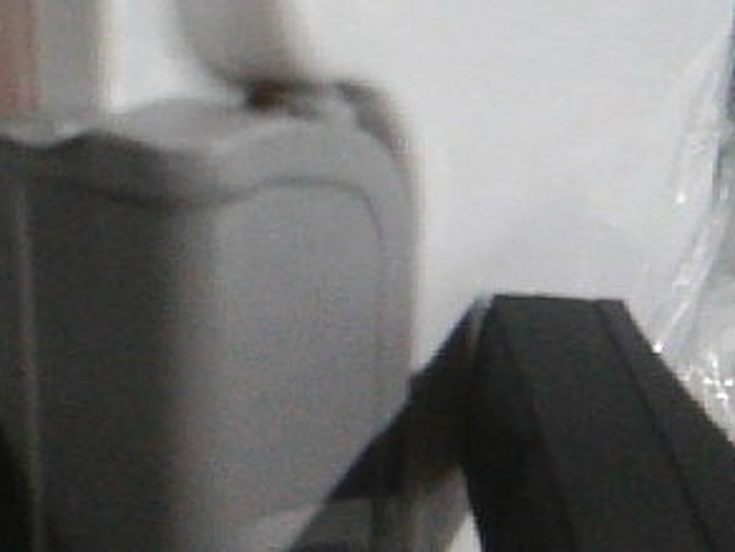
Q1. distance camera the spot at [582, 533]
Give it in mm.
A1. Around 84 mm.

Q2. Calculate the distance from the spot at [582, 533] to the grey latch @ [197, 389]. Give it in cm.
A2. Around 2.8 cm.

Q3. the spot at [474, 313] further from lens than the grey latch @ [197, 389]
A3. yes

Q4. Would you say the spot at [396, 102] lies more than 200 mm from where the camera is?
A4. no

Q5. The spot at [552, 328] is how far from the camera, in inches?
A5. Approximately 4.3 in.

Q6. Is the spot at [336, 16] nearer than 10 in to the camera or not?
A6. yes

